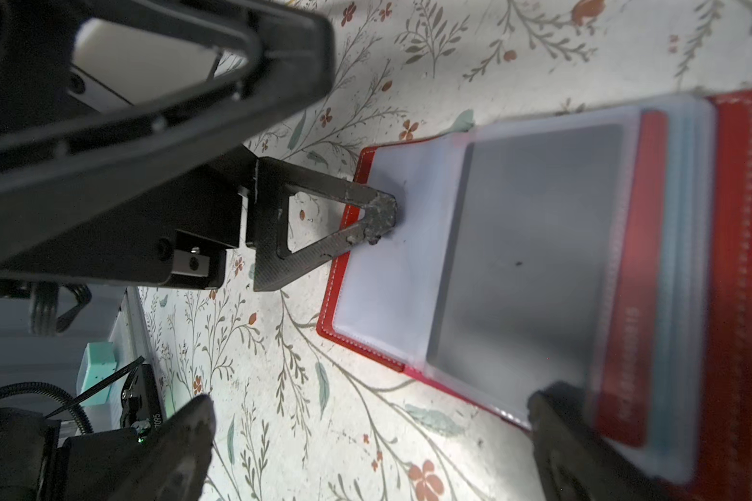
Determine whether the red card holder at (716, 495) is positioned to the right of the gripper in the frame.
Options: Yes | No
Yes
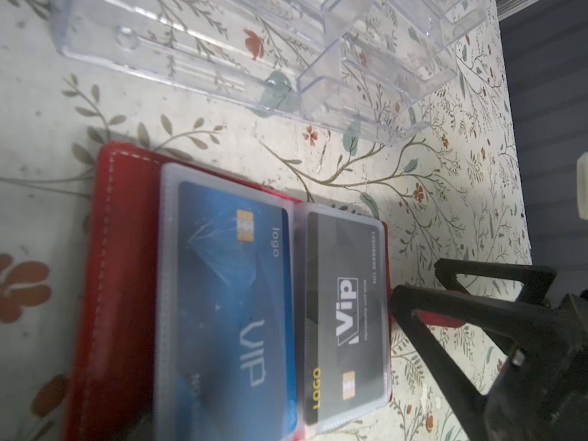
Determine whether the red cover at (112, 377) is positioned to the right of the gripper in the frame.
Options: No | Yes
No
